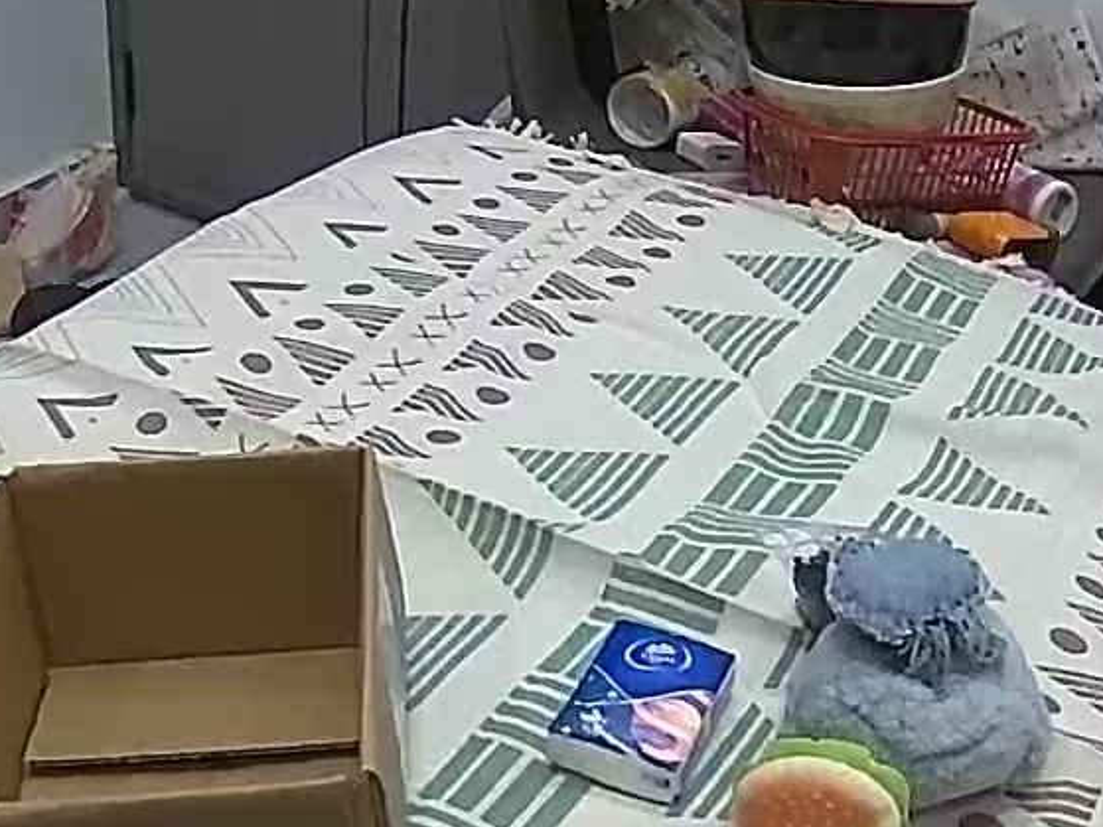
In the photo, is the blue tissue pack right or left of the blue-grey plush near (910, 670)?
A. left
B. right
A
If the blue tissue pack were picked up and set down at the burger plush near (815, 818), which way would it have moved across the image: left or right?
A. left
B. right
B
As seen in the frame, should the blue-grey plush near (910, 670) be carried up or down to reach the burger plush near (815, 818)?
A. up
B. down
B
Would the robot find the blue tissue pack narrow enough for its fingers, which open to 12 cm?
A. Yes
B. No
A
